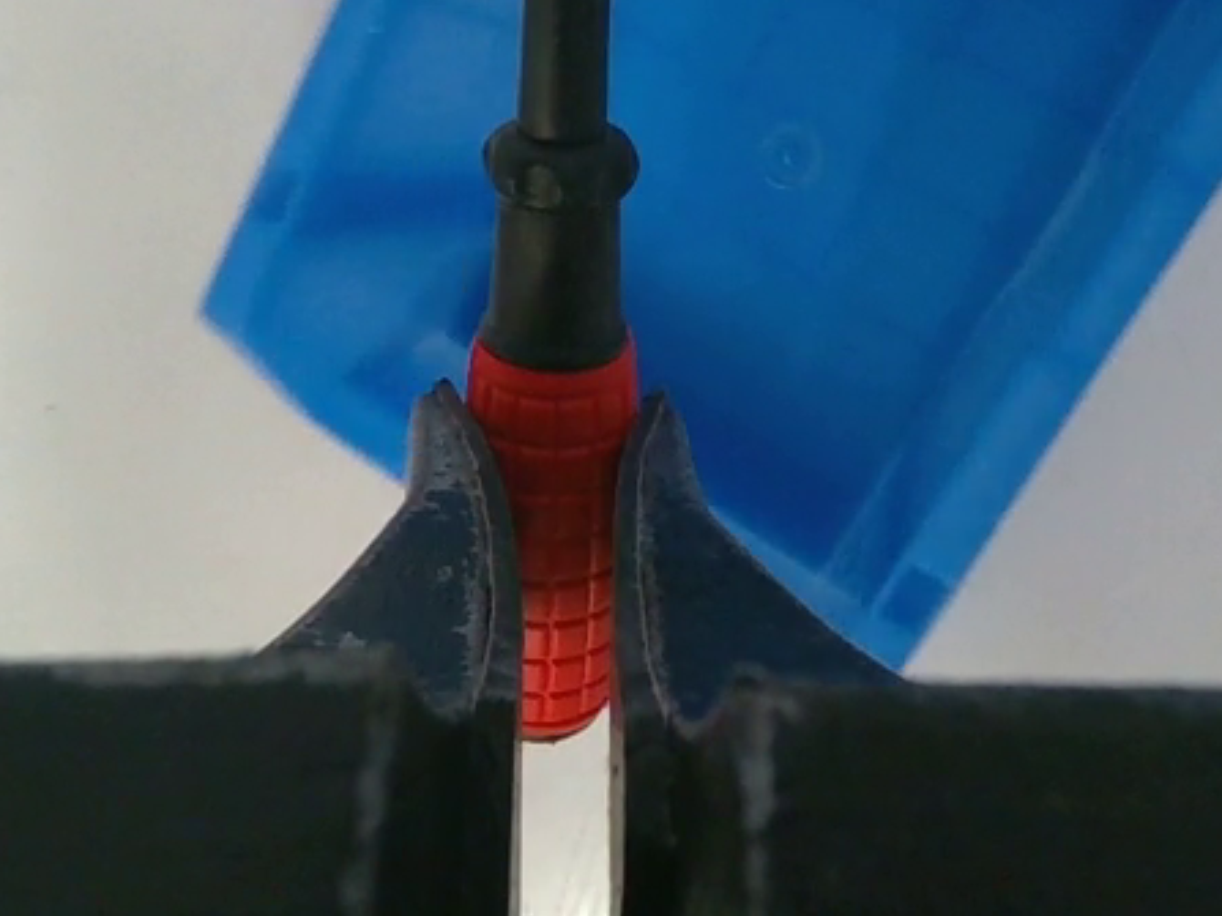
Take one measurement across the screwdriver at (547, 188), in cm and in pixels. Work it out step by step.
Actual size: about 1.3 cm
Endpoints: (496, 188), (630, 188)
Size in pixels = 630 - 496 = 134 px
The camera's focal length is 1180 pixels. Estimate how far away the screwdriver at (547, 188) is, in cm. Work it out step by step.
Distance = focal length * actual size / size in pixels = 1180 * 1.3 / 134 = 11.4 cm
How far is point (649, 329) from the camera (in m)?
0.32
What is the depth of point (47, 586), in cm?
40.6
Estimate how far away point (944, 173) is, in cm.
29.6
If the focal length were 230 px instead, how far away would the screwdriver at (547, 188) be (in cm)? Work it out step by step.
Distance = focal length * actual size / size in pixels = 230 * 1.3 / 134 = 2.2 cm
